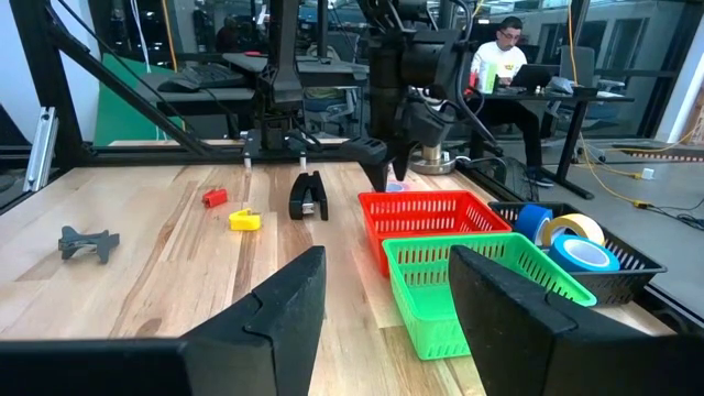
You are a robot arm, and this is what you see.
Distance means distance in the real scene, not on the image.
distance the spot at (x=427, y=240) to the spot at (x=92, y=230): 42 cm.
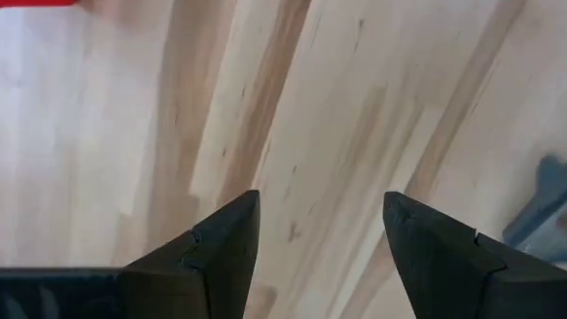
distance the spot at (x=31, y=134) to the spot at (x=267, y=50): 23 cm.
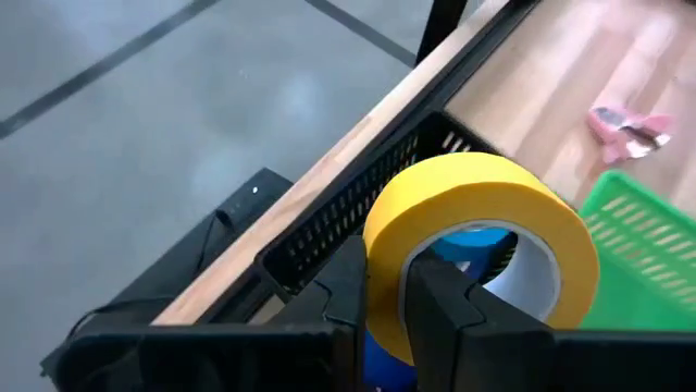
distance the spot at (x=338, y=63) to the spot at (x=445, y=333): 143 cm.
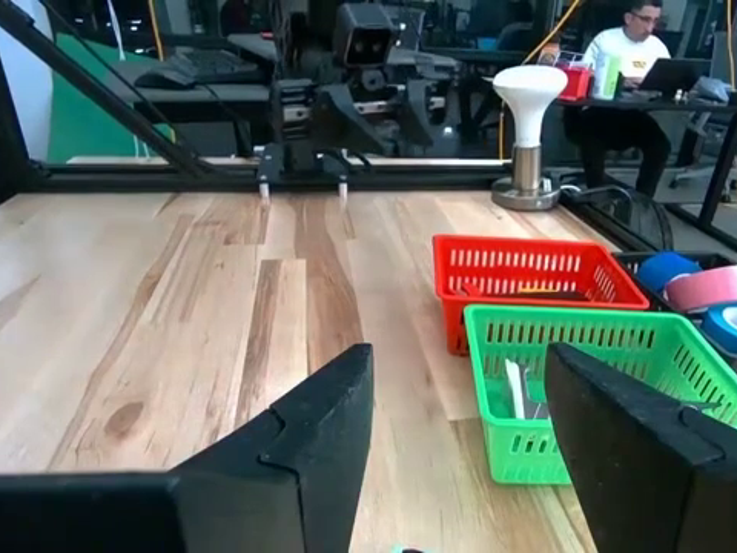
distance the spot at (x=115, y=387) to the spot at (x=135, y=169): 48 cm.
